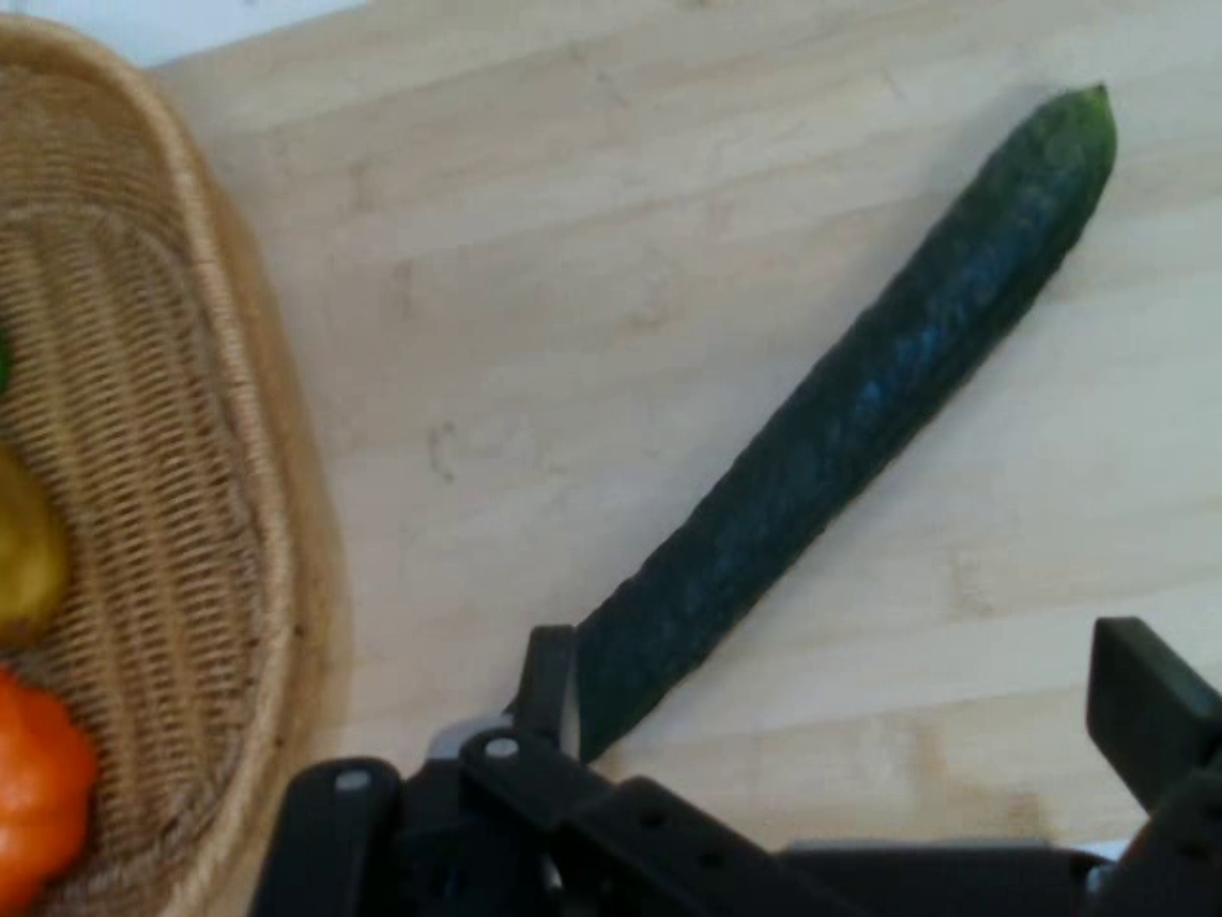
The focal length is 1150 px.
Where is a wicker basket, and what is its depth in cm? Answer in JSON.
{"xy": [149, 402], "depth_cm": 45.1}
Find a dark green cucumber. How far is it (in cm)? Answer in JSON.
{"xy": [974, 277], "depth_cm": 35.6}
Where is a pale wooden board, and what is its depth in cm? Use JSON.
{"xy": [566, 230], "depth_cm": 43.8}
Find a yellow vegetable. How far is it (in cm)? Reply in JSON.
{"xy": [31, 530], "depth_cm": 41.6}
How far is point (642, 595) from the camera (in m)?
0.36
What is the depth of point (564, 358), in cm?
42.6
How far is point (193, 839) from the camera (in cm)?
40.6
